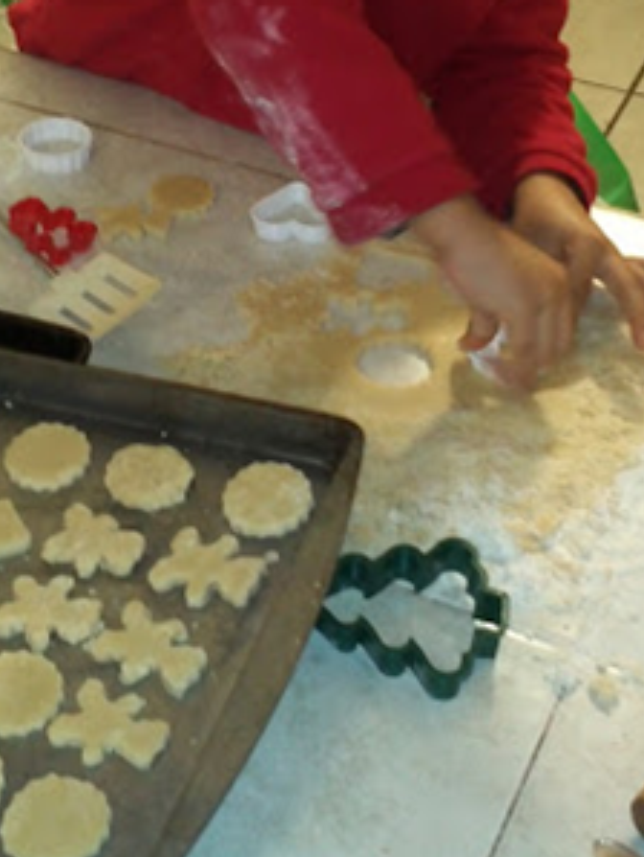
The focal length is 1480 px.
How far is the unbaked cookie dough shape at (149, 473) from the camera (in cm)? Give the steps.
Opposite edges: (104, 477), (194, 477)
Real size across the line of sight ≈ 4.5 cm
Apparent size = 194 − 104 = 90 px
Depth = focal length × real size / apparent size = 1480 × 4.5 / 90 = 74.0 cm
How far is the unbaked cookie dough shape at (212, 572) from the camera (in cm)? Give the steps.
Opposite edges: (160, 557), (254, 593)
Real size across the line of sight ≈ 4.7 cm
Apparent size = √((254 − 160)² + (593 − 557)²) = 101 px
Depth = focal length × real size / apparent size = 1480 × 4.7 / 101 = 68.9 cm
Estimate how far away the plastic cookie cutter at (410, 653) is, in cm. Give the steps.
Opposite edges: (315, 620), (507, 620)
Real size across the line of sight ≈ 9.4 cm
Apparent size = 507 − 315 = 192 px
Depth = focal length × real size / apparent size = 1480 × 9.4 / 192 = 72.5 cm
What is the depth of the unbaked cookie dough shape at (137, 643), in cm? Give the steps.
Opposite edges: (122, 609), (195, 683)
Real size across the line of sight ≈ 4.7 cm
Apparent size = √((195 − 122)² + (683 − 609)²) = 104 px
Depth = focal length × real size / apparent size = 1480 × 4.7 / 104 = 66.9 cm
